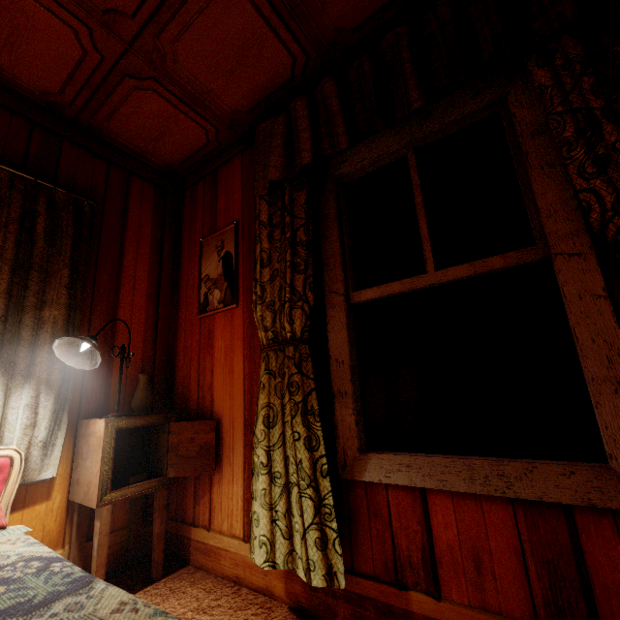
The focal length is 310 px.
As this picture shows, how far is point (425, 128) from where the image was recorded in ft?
4.91

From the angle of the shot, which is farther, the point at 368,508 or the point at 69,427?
the point at 69,427

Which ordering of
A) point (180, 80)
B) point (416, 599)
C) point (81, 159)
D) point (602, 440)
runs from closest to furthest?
point (602, 440) < point (416, 599) < point (180, 80) < point (81, 159)

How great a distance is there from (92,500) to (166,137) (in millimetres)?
2423

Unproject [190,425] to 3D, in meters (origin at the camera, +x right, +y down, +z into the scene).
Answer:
(-0.76, 0.73, 1.96)

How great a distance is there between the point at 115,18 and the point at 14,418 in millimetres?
2155

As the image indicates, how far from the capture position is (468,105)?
4.57ft

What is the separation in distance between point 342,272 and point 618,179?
105 cm

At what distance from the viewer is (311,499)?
134 cm

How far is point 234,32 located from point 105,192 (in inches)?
56.4

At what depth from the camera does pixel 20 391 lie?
65.1 inches

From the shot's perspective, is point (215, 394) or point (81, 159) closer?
point (215, 394)

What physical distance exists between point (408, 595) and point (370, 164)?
77.2 inches

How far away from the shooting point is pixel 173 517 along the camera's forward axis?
82.0 inches

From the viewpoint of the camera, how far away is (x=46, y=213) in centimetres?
189

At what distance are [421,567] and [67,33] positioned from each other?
10.1 feet

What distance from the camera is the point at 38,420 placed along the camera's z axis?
1.66 meters

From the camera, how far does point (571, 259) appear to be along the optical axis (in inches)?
42.4

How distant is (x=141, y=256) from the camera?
2459 millimetres

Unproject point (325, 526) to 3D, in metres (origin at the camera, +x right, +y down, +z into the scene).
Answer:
(0.07, 0.91, 1.30)

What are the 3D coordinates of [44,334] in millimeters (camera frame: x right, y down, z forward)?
(-1493, 139, 1740)

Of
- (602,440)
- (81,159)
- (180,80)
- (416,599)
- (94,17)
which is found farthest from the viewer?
(81,159)
